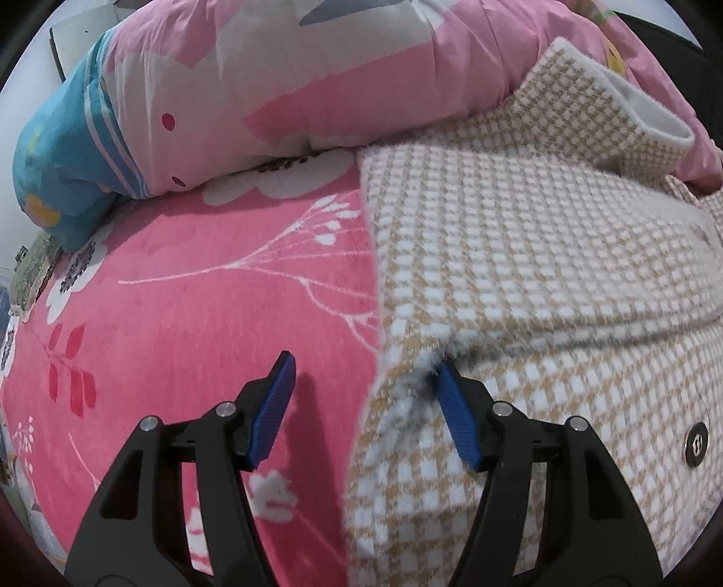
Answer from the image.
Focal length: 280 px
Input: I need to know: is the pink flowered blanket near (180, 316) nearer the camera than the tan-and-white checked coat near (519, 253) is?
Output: No
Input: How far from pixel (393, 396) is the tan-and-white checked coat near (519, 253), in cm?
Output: 10.4
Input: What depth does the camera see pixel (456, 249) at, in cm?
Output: 13.9
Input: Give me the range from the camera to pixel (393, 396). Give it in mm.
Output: 94
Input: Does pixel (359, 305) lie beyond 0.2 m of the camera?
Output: No
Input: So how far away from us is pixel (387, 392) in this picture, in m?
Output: 0.094
